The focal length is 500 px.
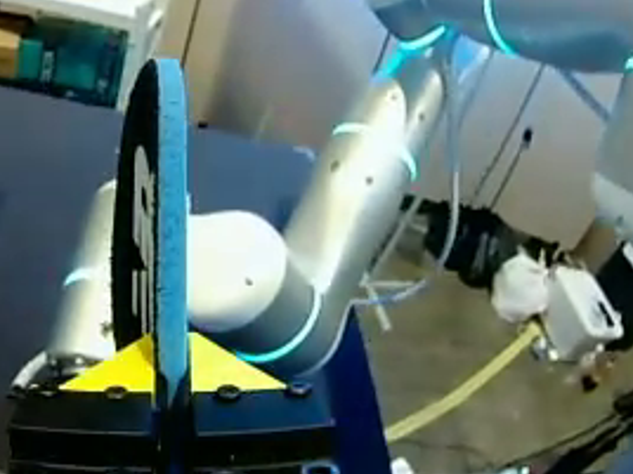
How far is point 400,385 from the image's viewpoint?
1.703 m

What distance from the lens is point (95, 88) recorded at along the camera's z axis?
1637mm

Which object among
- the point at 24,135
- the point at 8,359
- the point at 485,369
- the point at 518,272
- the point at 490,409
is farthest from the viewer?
the point at 518,272

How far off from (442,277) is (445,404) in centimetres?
70.9

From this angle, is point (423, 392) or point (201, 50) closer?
point (423, 392)

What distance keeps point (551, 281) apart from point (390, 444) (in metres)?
1.188

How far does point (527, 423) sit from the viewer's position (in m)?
1.764

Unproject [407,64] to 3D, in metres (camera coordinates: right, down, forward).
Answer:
(0.108, -0.185, 0.531)

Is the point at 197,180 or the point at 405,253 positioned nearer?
the point at 197,180

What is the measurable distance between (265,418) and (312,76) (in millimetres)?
2160

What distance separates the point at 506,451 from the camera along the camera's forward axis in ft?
5.344

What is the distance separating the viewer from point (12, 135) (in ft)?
2.267

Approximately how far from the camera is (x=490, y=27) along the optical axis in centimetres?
40.1

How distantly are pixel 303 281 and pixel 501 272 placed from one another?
6.674ft

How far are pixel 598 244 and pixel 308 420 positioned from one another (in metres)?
2.986

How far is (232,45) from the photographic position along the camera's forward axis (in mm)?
2044

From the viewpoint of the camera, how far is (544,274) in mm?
2213

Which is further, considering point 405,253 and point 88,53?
point 405,253

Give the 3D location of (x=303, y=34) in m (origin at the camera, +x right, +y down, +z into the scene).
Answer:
(-0.030, -0.853, 2.007)

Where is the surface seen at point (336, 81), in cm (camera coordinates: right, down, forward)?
(10.4, -67.3, 213.0)

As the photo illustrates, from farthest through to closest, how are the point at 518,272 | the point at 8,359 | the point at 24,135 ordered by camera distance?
the point at 518,272 > the point at 24,135 > the point at 8,359

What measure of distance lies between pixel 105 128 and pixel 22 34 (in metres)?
1.076

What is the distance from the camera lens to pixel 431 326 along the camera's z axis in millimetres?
1994
